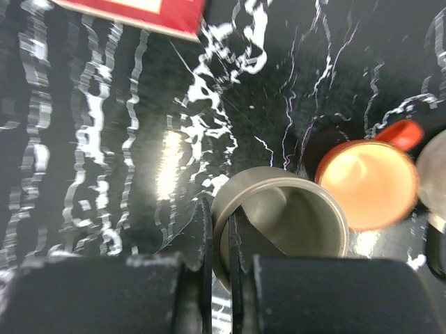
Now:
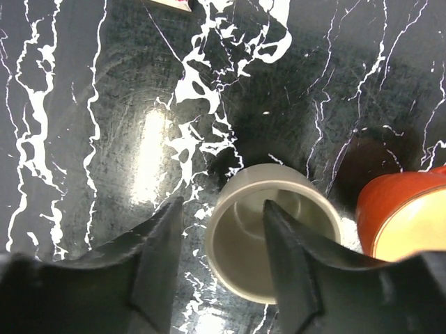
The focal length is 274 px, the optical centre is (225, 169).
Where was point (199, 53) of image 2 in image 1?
[205, 67]
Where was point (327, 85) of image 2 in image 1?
[293, 86]
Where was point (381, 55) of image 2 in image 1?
[328, 64]
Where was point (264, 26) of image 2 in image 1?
[247, 47]
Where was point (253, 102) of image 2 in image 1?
[242, 100]
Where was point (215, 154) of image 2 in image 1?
[217, 137]
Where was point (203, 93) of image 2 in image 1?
[207, 94]
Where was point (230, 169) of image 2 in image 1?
[227, 148]
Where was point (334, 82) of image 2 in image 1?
[298, 84]
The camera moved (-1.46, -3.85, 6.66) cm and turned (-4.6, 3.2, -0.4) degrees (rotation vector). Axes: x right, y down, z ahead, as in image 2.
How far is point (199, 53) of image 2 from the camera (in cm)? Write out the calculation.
Same point in image 1: (205, 67)
Lens distortion: small
With the camera's turn undone = (205, 67) rotated by (4.6, -3.2, 0.4) degrees = (189, 40)
Parallax in y = 40 - 53 = -13 px
Pixels from centre = 40 - 169 = -129 px
Depth = (focal length · move down - pixels from centre · move ahead) / parallax = (274 · (-3.85) - (-129) · 6.66) / (-13) = (-1054.9 - (-859.14)) / (-13) = -195.76 / (-13) = 15.1 cm
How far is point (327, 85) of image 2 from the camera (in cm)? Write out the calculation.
Same point in image 1: (293, 86)
Lens distortion: small
With the camera's turn undone = (293, 86) rotated by (4.6, -3.2, 0.4) degrees = (279, 63)
Parallax in x = 279 - 327 = -48 px
Pixels from centre = 279 - 225 = 54 px
Depth = (focal length · move right - pixels from centre · move ahead) / parallax = (274 · (-1.46) - 54 · 6.66) / (-48) = (-400.04 - 359.64) / (-48) = -759.68 / (-48) = 15.8 cm
